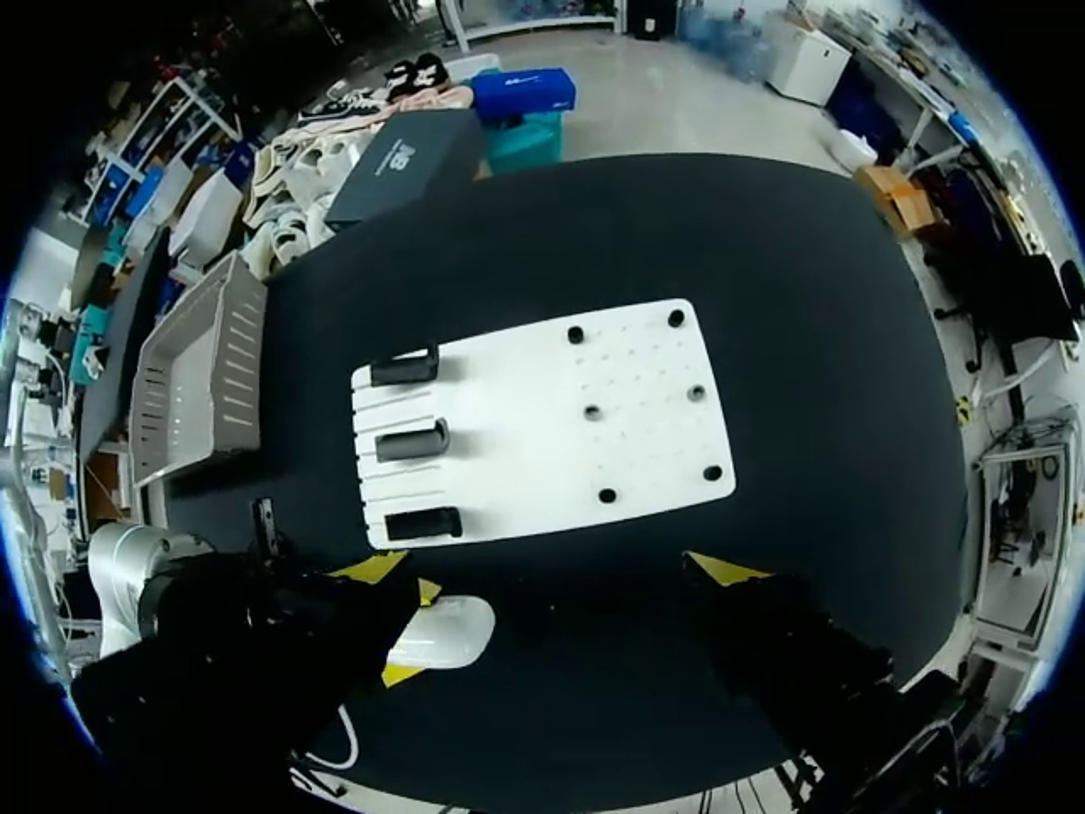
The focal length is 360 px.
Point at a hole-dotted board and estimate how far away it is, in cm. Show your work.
Pixel: (526, 467)
Endpoints: (518, 327), (556, 529)
Size in the image = √((556 - 518)² + (529 - 327)²) = 206 px
Physical size ≈ 15.7 cm
Distance from the camera = focal length · physical size / size in the image = 360 · 15.7 / 206 = 27.4 cm
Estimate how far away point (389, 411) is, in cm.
27.8
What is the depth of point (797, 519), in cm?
23.9
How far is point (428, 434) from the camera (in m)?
0.250
